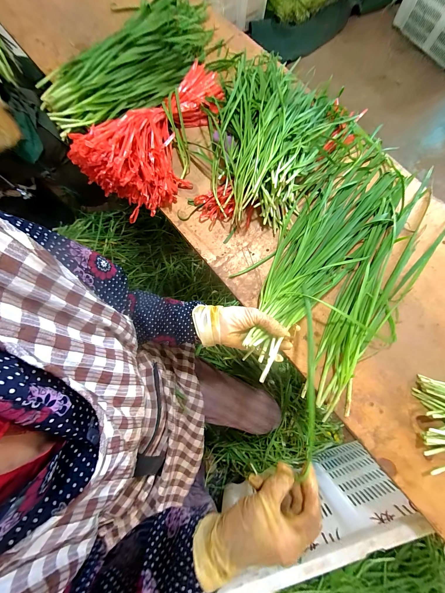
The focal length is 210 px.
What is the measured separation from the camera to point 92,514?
186 millimetres

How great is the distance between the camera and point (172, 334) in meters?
0.341

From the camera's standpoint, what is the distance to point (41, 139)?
671 millimetres

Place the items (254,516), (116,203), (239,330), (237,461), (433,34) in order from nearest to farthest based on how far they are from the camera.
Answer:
1. (254,516)
2. (239,330)
3. (237,461)
4. (116,203)
5. (433,34)

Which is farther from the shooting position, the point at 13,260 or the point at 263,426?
the point at 263,426

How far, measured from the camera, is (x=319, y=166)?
1.475 ft

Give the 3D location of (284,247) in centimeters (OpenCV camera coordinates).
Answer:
(12.0, -9.5, 41.1)

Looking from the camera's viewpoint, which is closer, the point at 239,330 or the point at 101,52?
the point at 239,330

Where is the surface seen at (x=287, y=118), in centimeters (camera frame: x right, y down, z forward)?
(11.9, -32.6, 39.0)

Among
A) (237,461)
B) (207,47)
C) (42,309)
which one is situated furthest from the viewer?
(237,461)

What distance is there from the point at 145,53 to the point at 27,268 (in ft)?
2.000

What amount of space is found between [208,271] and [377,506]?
921mm

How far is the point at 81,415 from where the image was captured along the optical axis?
0.189 metres

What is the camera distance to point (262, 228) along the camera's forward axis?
43.3cm

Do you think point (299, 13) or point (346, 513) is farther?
point (299, 13)

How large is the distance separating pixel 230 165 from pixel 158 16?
41.9 centimetres

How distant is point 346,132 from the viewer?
1.521 feet

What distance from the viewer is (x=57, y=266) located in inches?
7.53

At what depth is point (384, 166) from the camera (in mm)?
463

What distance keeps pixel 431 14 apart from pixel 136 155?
2181 millimetres

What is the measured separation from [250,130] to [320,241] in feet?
0.823

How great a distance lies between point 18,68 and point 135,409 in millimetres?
981

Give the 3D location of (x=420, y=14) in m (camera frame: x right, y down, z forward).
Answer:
(1.216, -1.736, 1.308)
